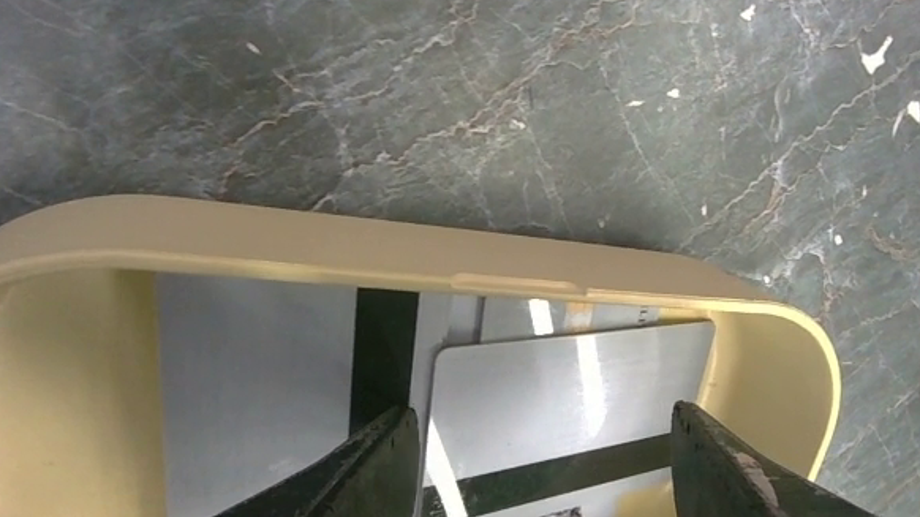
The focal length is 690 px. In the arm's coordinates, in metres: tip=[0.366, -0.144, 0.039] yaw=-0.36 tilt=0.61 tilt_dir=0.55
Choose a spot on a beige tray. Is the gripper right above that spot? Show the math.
Beige tray: pixel (15, 413)
Where the gripper would land: (512, 380)
Offset right in the picture: about -0.099 m
Offset up in the picture: about 0.011 m (measured in the arm's xy plane; from this camera angle, the point appears below the landing spot)
Picture right, in the arm's axes = (cos(yaw), sin(yaw)) = (cos(-0.36), sin(-0.36)) = (0.936, -0.352)
Picture up, in the arm's axes = (-sin(yaw), cos(yaw)) = (0.352, 0.936)
Move = offset right * picture right + offset up * picture up = -0.099 * (0.936, -0.352) + 0.011 * (0.352, 0.936) = (-0.089, 0.045) m
Goal = tip + move = (0.366, -0.144) + (-0.089, 0.045) = (0.277, -0.099) m
Length of the move = sqrt((-0.089)^2 + 0.045^2) = 0.100 m
Lined up (within 0.02 m)? 0.100 >= 0.02, so no
